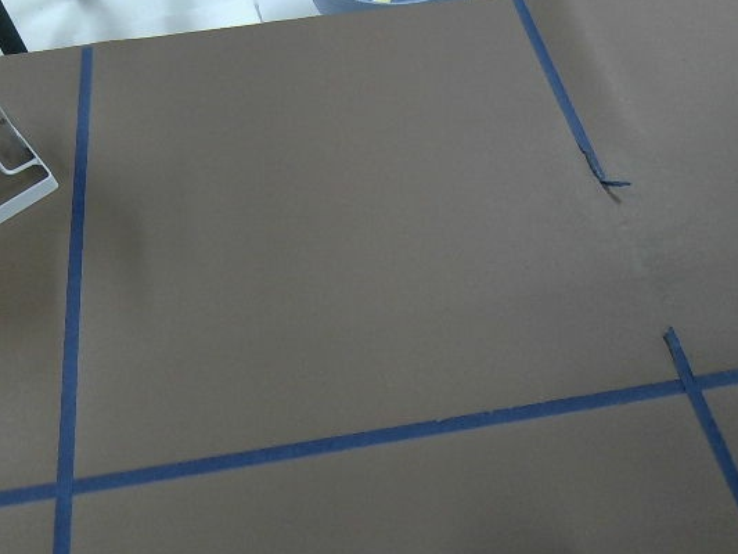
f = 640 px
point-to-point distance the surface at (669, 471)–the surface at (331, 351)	22 cm
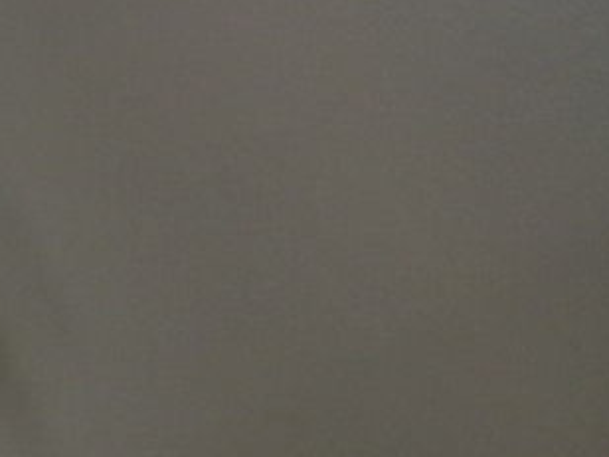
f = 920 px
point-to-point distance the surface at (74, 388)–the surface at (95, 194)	9 cm
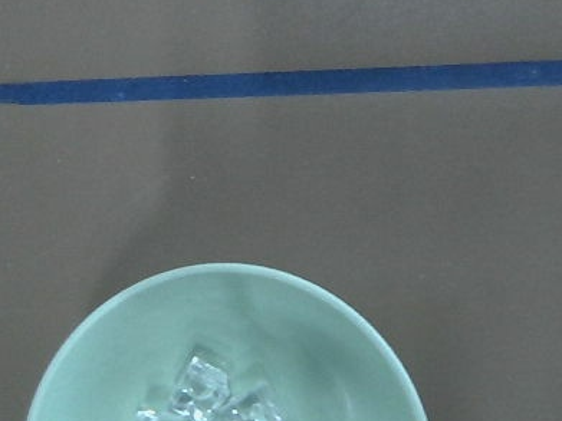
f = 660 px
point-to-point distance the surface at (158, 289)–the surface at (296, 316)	5 cm
